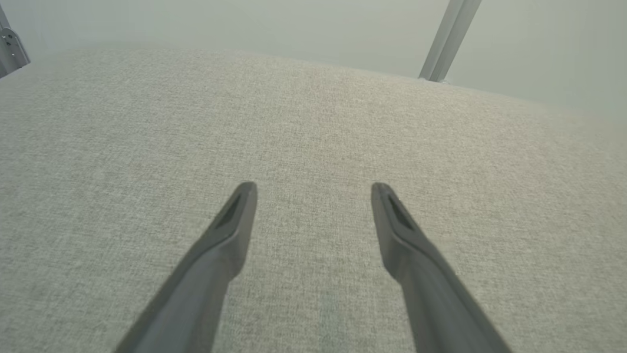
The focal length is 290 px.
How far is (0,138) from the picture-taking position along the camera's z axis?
0.599 feet

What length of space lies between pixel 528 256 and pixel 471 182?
60 millimetres

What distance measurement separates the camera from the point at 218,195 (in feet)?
0.557

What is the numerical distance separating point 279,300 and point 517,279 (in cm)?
13.1

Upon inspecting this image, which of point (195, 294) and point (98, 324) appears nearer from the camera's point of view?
point (195, 294)

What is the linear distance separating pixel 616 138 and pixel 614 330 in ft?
0.919

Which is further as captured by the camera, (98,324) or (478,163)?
(478,163)

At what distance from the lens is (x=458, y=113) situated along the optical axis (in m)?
0.287

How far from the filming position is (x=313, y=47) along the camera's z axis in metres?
0.615

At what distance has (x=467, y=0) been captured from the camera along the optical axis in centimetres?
55.7

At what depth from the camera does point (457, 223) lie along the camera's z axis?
18.2 centimetres

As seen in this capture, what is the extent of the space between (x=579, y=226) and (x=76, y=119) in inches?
14.38

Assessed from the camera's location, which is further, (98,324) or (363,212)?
(363,212)

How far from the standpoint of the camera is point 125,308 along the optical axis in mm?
121

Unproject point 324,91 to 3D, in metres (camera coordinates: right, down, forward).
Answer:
(0.012, -0.082, 0.281)

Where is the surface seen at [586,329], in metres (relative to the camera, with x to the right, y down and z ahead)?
(0.141, 0.079, 0.145)

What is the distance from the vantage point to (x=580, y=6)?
0.568 metres

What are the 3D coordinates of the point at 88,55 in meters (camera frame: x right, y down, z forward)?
(-0.231, -0.125, 0.284)

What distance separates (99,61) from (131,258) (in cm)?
24.1

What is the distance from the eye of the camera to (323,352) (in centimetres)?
12.2

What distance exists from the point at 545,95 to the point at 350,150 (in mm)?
771

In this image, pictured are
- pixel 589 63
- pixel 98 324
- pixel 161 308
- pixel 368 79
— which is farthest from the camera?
pixel 589 63

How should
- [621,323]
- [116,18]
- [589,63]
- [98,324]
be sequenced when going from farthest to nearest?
[589,63], [116,18], [621,323], [98,324]
